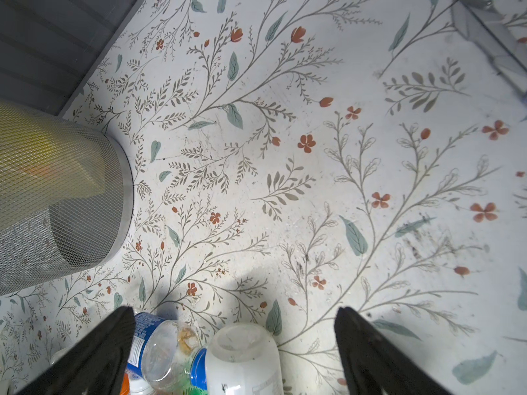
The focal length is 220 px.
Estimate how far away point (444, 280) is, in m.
0.167
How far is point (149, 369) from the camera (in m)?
0.231
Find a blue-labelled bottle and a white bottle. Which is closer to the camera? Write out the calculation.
Blue-labelled bottle: pixel (166, 358), depth: about 23.5 cm
White bottle: pixel (243, 371), depth: about 17.7 cm
Depths: 17.7 < 23.5
Answer: white bottle
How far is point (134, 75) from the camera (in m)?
0.342
